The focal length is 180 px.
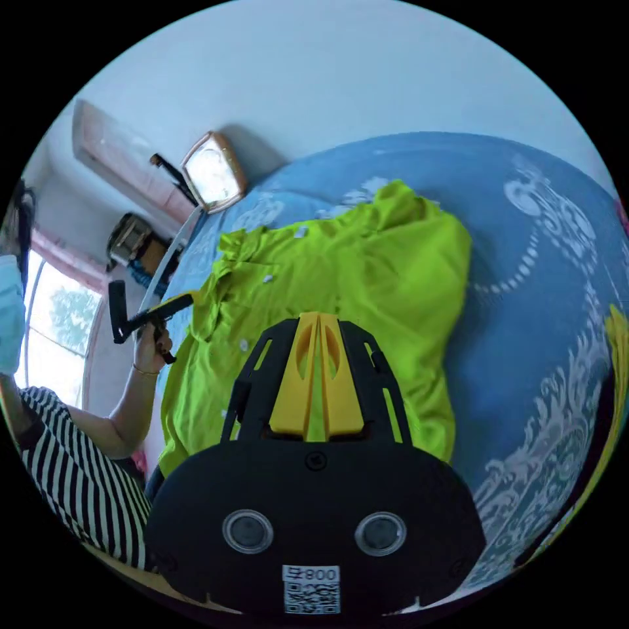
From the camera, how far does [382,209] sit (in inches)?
9.36

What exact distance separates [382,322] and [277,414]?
0.545 feet

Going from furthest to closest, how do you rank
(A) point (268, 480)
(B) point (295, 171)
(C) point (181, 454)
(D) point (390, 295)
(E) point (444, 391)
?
(B) point (295, 171) → (C) point (181, 454) → (D) point (390, 295) → (E) point (444, 391) → (A) point (268, 480)

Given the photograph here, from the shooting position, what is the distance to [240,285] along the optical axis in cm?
39.6

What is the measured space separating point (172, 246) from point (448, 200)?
3.917ft

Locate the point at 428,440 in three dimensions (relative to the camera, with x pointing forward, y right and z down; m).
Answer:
(0.131, 0.104, 0.113)

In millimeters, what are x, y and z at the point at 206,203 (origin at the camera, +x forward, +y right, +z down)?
(816, -636, -664)

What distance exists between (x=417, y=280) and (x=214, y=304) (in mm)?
429

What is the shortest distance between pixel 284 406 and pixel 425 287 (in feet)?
0.635

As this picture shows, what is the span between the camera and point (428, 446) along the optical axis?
0.130 meters

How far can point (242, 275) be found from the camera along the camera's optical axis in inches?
15.86

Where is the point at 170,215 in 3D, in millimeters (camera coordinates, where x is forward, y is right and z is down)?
(1413, -1601, -1129)

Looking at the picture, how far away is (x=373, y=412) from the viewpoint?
6.3 centimetres

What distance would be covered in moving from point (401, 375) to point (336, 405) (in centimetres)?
12.8

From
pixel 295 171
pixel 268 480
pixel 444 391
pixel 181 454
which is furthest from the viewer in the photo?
pixel 295 171

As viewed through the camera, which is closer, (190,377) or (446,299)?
(446,299)

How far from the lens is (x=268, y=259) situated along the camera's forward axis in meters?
0.386

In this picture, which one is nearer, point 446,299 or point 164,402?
point 446,299

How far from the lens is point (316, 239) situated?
0.326 metres

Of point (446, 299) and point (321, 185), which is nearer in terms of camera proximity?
point (446, 299)

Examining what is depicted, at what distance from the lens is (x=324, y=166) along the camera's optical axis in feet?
1.478

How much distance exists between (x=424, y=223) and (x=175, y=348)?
683 mm

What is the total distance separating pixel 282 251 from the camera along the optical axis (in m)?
0.371
